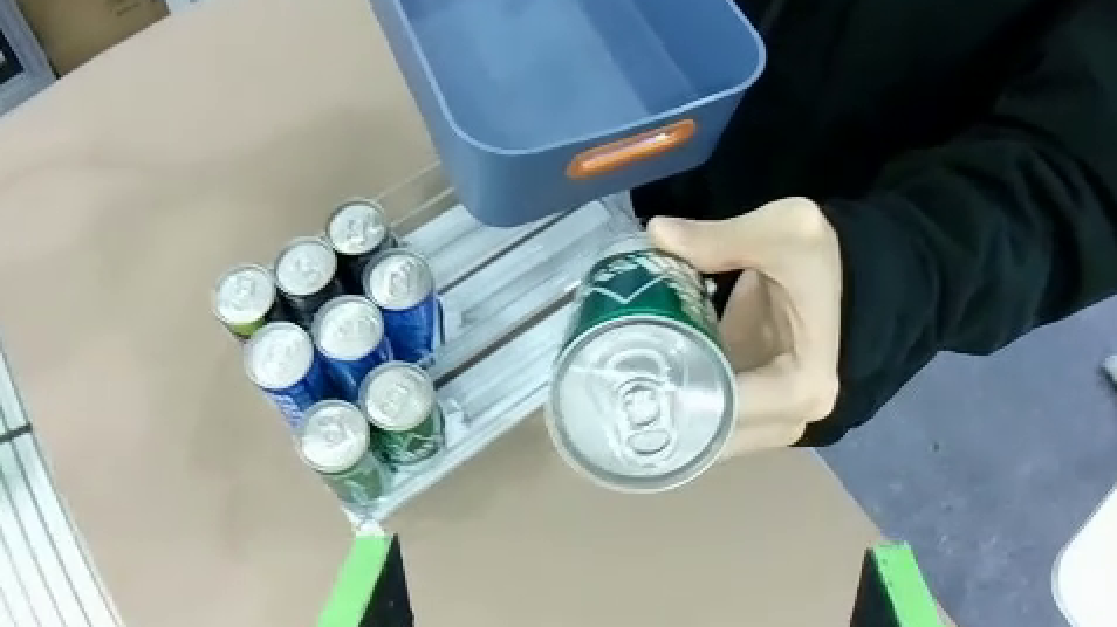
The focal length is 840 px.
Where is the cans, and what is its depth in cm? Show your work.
Pixel: (331, 342)
Opposite edges: (336, 298), (365, 377)
Size in pixels = √((365 − 336)² + (377 − 298)²) = 84 px
Actual size ≈ 6.2 cm
Distance from the camera = focal length × actual size / size in pixels = 840 × 6.2 / 84 = 62.0 cm
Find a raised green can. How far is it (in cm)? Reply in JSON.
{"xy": [642, 373], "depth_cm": 21.7}
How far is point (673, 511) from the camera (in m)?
0.708
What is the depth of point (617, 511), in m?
0.703
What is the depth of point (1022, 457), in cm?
177.6
